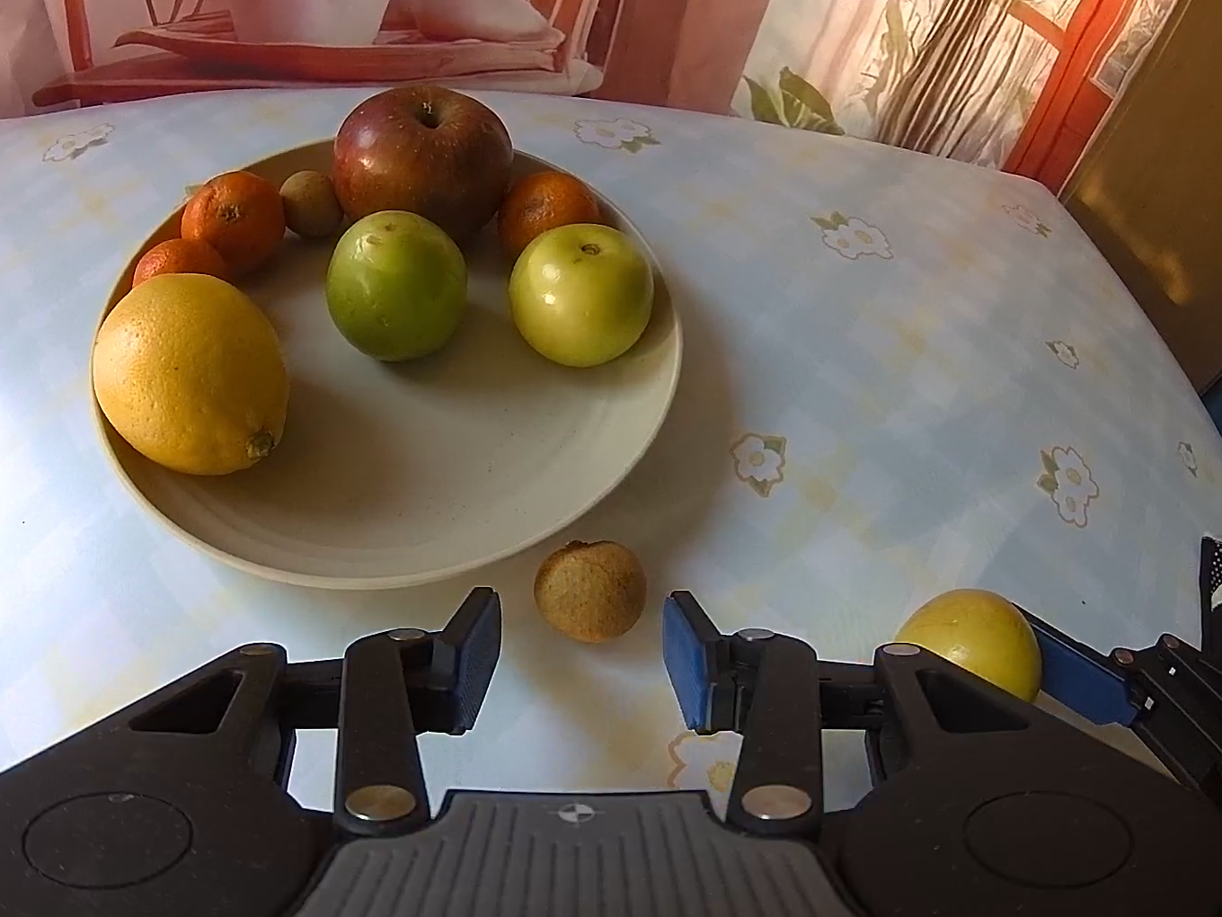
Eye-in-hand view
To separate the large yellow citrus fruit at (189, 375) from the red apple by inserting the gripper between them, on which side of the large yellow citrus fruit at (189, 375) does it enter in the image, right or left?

right

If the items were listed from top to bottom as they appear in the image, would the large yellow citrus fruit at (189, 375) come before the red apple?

no

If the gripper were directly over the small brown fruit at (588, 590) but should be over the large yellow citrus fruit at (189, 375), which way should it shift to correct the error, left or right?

left

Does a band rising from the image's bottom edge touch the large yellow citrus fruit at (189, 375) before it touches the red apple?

yes

